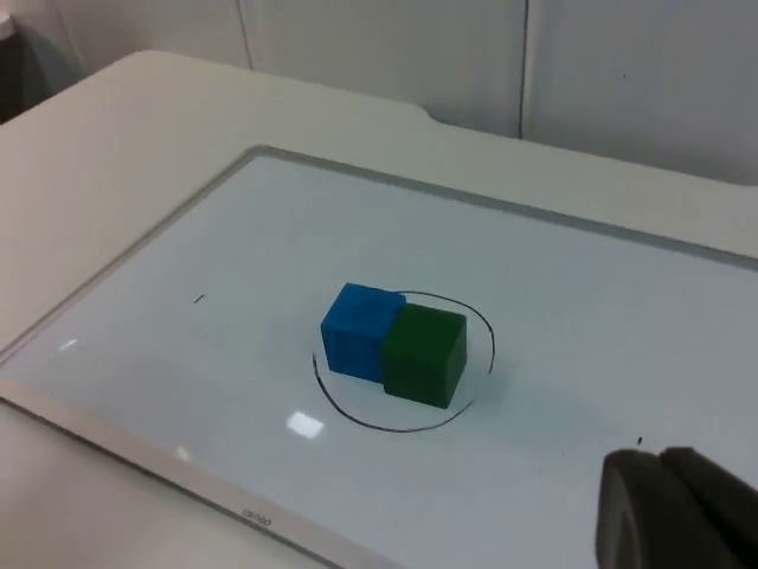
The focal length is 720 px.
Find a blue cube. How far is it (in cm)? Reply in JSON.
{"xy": [359, 332], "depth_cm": 50.2}
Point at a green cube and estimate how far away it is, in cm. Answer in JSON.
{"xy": [423, 353], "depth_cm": 48.1}
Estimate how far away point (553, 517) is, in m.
0.445
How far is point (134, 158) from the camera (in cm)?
82.6
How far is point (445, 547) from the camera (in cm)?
43.7
